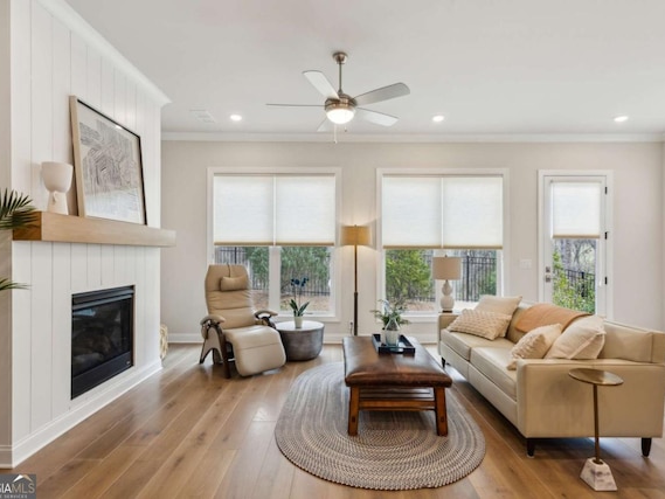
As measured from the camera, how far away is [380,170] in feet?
16.7

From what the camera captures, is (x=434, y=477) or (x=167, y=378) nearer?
(x=434, y=477)

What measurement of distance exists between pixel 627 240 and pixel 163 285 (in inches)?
258

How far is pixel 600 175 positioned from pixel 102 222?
19.9ft

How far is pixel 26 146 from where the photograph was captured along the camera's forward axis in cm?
232

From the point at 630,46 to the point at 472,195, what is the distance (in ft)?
7.91

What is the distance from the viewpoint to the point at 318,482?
2.03m

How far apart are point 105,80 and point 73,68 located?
1.25 feet

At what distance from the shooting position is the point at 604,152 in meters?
5.08

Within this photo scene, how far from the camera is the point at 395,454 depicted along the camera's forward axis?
2.29 metres

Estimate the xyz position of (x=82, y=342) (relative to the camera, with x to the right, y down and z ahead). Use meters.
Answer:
(-1.95, 0.73, 2.84)

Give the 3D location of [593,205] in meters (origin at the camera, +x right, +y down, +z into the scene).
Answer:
(3.69, -0.63, 5.07)

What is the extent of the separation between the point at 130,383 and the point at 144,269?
1.10 m

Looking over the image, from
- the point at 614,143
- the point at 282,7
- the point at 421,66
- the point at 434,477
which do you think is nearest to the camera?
the point at 434,477

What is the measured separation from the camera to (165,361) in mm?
4256

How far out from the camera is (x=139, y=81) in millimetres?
3530

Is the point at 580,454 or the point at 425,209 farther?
the point at 425,209

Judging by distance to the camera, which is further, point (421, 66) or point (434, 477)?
point (421, 66)

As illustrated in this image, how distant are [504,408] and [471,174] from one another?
347 cm

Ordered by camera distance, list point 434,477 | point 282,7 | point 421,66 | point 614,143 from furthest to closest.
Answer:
1. point 614,143
2. point 421,66
3. point 282,7
4. point 434,477

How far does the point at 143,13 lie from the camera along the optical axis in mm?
2555

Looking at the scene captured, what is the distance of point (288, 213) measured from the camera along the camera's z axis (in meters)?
5.08

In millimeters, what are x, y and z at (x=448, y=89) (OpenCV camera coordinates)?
(1188, -1641, 3689)
